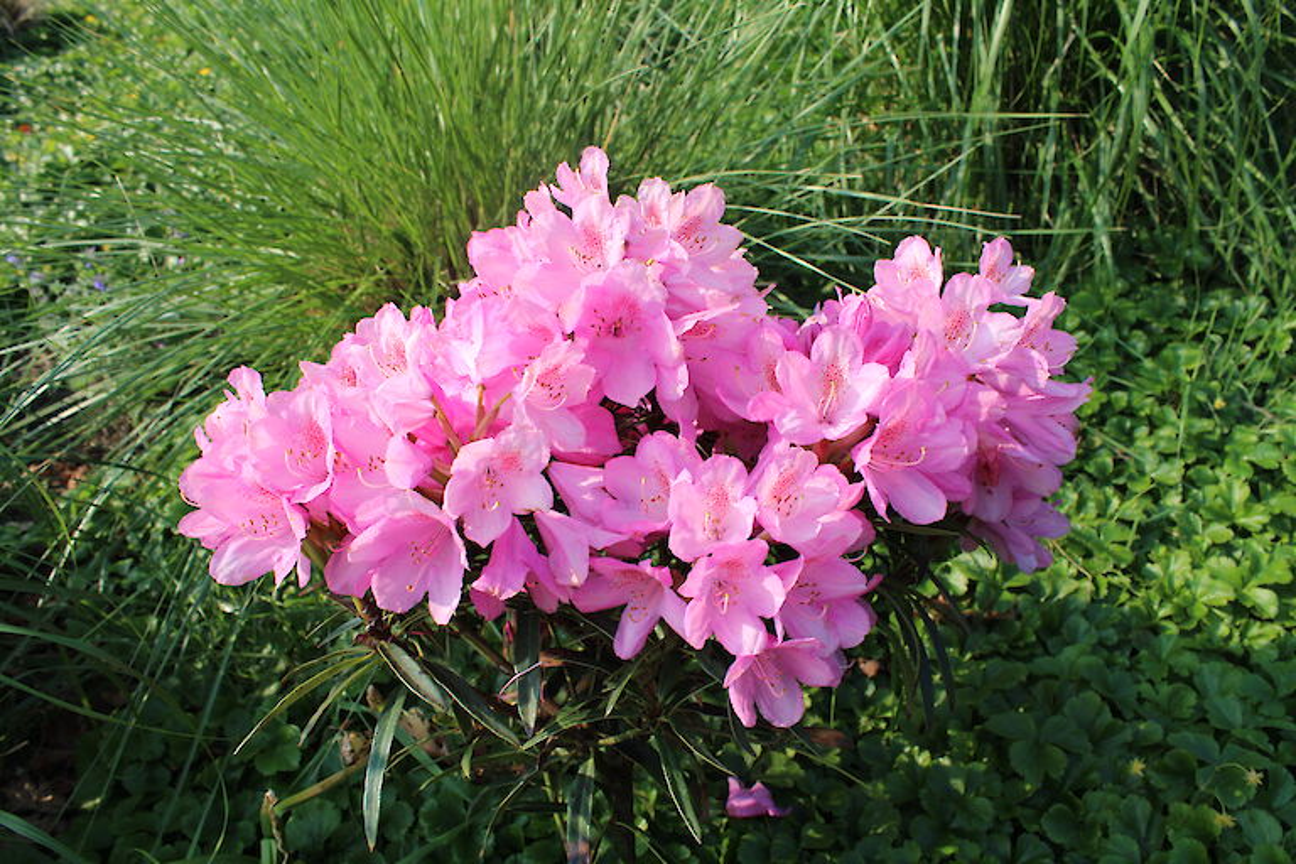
<question>how far is the green leaf at pixel x=378, y=766 from the pink flower at pixel x=913, y=454 in real life
Measure in m. Tell me briefly.</question>
<answer>They're about 0.269 m apart.</answer>
<question>how far is it the point at x=289, y=507 to the point at x=652, y=719
Measure in m. Tell me briefly.</question>
<answer>Somewhere around 0.215 m.</answer>
<question>Find the distance between the point at x=637, y=314 and the camera. Measure in m. Tell me briefly.</question>
<answer>Close to 0.644 m.</answer>
<question>Under 2 m from the camera, the pink flower at pixel x=913, y=454?</question>
<answer>yes</answer>
<question>Quick one: the point at x=289, y=507 or the point at x=652, y=719, which is farther out from the camera? Tell me briefly.</question>
<answer>The point at x=652, y=719, it's more distant.</answer>
<question>what is distance of the green leaf at pixel x=378, y=766 to the camera
Measure in m. Tell me briefly.</question>
<answer>Somewhere near 0.692 m.</answer>
<question>Estimate depth: the point at x=851, y=341. Measure in m. Tell me briefly.</question>
<answer>About 0.653 m from the camera.</answer>
